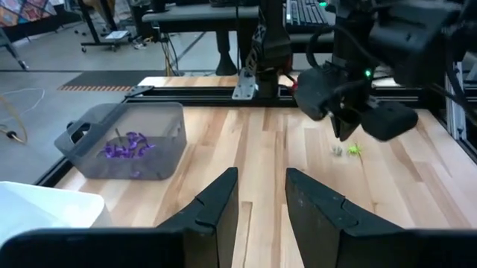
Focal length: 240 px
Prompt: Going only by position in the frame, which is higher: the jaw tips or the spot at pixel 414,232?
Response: the jaw tips

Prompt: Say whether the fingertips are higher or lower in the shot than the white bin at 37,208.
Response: higher

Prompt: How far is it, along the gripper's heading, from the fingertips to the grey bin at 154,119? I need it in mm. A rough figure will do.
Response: 386

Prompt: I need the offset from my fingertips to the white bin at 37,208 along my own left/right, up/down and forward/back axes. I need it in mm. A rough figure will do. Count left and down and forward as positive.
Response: [+307, +162, +194]

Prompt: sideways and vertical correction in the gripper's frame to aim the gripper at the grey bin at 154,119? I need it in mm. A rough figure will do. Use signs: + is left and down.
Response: [+191, +83]

